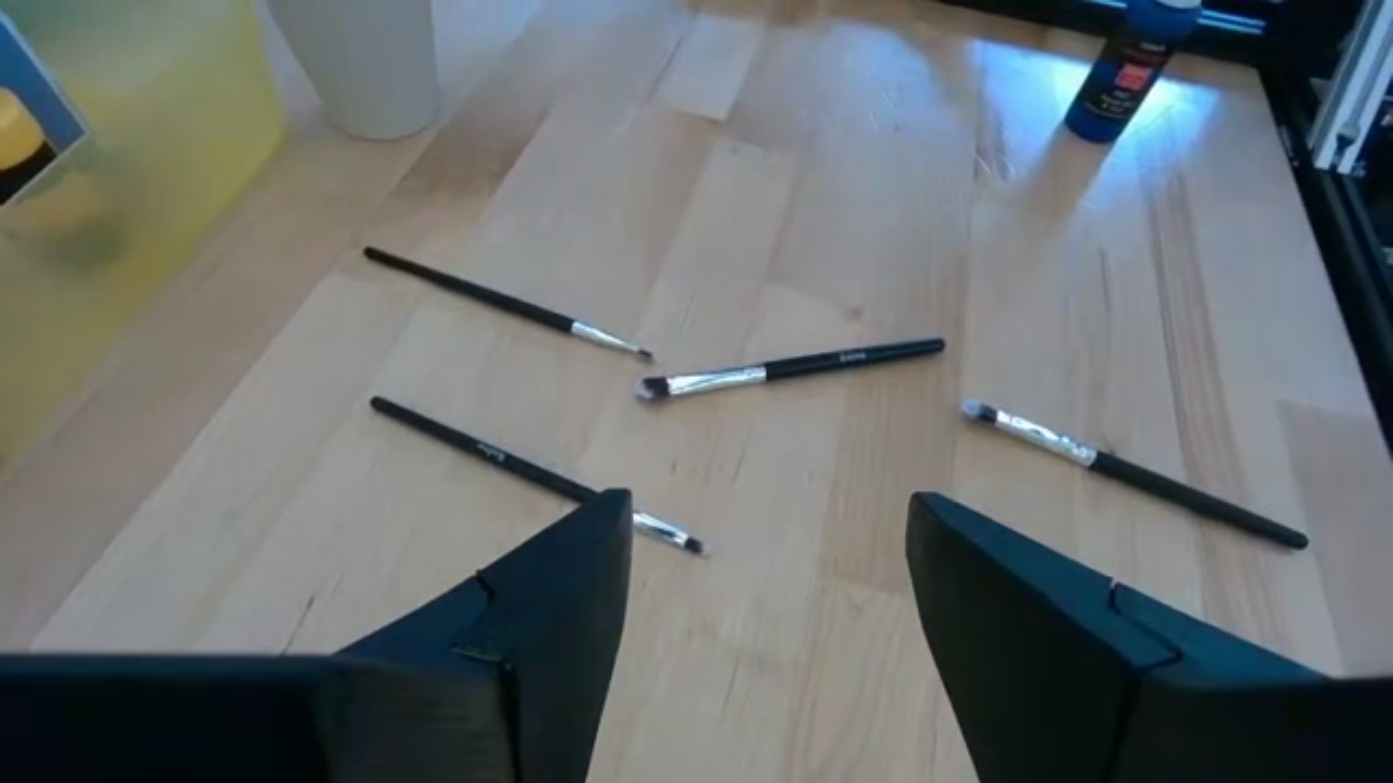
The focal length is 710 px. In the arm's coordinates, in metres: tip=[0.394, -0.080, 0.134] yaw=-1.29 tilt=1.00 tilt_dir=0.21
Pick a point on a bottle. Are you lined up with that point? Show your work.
Bottle: at (1135, 55)
Where the gripper would land if lowered vertically: (687, 723)
Gap right in the picture ~ 0.226 m
Gap up in the picture ~ 0.319 m
Picture right, in the arm's axes = (cos(yaw), sin(yaw)) = (cos(-1.29), sin(-1.29)) = (0.277, -0.961)
Picture up, in the arm's axes = (-sin(yaw), cos(yaw)) = (0.961, 0.277)
Move = gap right * picture right + gap up * picture up = 0.226 * (0.277, -0.961) + 0.319 * (0.961, 0.277) = (0.369, -0.129) m
New position = tip + move = (0.394, -0.080) + (0.369, -0.129) = (0.763, -0.209) m
Distance to move = sqrt(0.369**2 + (-0.129)**2) = 0.391 m
Lined up (within 0.02 m)? 0.391 >= 0.02, so no
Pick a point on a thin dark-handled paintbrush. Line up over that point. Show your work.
Thin dark-handled paintbrush: at (558, 322)
Where the gripper would land if lowered vertically: (687, 723)
Gap right in the picture ~ -0.059 m
Gap up in the picture ~ 0.156 m
Picture right, in the arm's axes = (cos(yaw), sin(yaw)) = (cos(-1.29), sin(-1.29)) = (0.277, -0.961)
Picture up, in the arm's axes = (-sin(yaw), cos(yaw)) = (0.961, 0.277)
Move = gap right * picture right + gap up * picture up = -0.059 * (0.277, -0.961) + 0.156 * (0.961, 0.277) = (0.134, 0.100) m
New position = tip + move = (0.394, -0.080) + (0.134, 0.100) = (0.528, 0.020) m
Distance to move = sqrt(0.134**2 + 0.100**2) = 0.167 m
Lined up to begin with (within 0.02 m)? 0.167 >= 0.02, so no
